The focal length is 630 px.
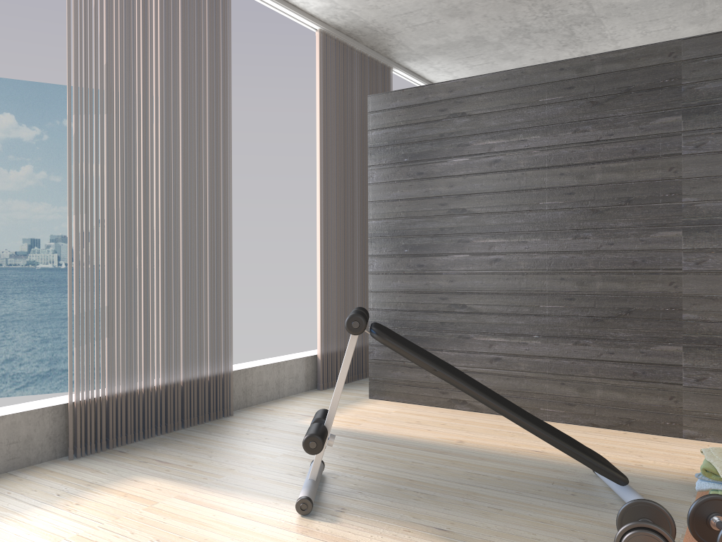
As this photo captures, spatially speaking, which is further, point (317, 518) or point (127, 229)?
point (127, 229)

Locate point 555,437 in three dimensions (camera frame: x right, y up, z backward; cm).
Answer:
(74, -63, -236)

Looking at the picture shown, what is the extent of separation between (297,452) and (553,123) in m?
2.38

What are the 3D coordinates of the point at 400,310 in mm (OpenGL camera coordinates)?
(269, -273, -4292)

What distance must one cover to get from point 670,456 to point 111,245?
298 centimetres

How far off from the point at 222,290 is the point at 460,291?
1.51 meters

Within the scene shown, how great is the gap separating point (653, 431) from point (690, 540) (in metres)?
1.43

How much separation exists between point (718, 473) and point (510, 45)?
152 inches

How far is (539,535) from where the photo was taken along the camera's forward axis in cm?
214

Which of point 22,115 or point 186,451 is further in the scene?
point 22,115

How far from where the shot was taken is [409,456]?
3.06 metres

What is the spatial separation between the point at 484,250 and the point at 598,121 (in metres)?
1.01

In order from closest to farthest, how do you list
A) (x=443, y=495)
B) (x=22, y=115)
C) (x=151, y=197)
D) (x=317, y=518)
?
(x=317, y=518) < (x=443, y=495) < (x=151, y=197) < (x=22, y=115)

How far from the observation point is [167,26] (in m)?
3.50

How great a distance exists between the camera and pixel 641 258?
3457 millimetres

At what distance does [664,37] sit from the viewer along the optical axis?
16.4 ft

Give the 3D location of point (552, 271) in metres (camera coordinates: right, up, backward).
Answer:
(1.14, 0.00, -3.72)

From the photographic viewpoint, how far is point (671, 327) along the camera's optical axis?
338cm

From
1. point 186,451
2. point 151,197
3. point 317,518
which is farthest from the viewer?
point 151,197

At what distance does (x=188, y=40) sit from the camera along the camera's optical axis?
3.66 metres

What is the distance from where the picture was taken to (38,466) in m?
2.93

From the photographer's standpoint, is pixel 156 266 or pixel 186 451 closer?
pixel 186 451

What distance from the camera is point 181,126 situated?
362 centimetres
